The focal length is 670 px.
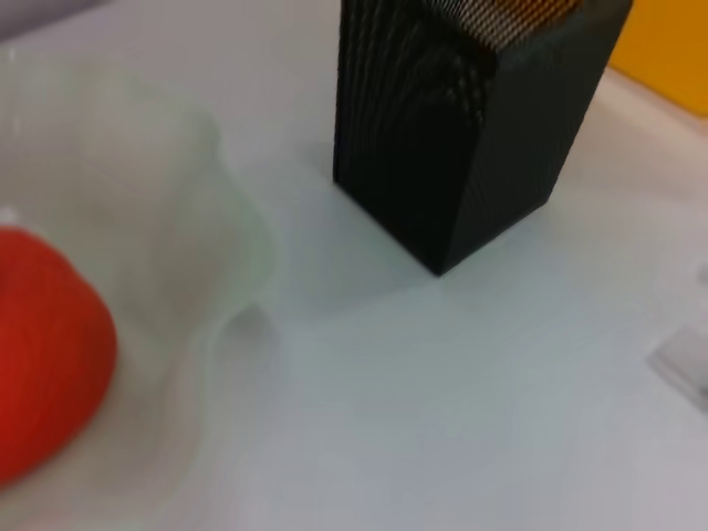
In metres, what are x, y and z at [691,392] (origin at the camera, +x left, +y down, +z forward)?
(-0.132, 0.047, 0.260)

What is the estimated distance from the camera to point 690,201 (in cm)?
32.0

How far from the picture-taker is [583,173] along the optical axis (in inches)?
12.94

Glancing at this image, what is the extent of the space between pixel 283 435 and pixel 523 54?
150 mm

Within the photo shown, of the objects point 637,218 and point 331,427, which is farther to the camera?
point 637,218

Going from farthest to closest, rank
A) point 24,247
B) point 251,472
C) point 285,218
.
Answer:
point 285,218
point 251,472
point 24,247

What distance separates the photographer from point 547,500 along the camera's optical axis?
232 millimetres

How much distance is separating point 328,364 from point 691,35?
23.9 cm

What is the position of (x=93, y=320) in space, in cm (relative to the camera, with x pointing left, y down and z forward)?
(8.0, 1.6, 21.6)

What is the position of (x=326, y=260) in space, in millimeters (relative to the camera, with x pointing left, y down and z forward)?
(8, -3, 289)

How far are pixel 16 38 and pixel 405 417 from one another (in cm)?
29.7

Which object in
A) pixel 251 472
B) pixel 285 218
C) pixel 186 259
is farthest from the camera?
pixel 285 218

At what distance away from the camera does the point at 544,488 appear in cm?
23.4

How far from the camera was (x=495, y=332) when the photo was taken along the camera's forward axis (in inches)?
10.68

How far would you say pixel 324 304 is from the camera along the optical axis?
0.902 ft

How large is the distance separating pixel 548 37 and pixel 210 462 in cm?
17.7

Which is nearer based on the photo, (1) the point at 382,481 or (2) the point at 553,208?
(1) the point at 382,481

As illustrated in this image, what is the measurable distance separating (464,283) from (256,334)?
90 mm

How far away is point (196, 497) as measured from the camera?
8.92 inches

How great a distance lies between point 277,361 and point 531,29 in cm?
14.6

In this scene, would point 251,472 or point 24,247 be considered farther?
point 251,472

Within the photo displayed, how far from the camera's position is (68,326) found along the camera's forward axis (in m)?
0.20

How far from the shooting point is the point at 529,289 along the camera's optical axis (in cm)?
28.5
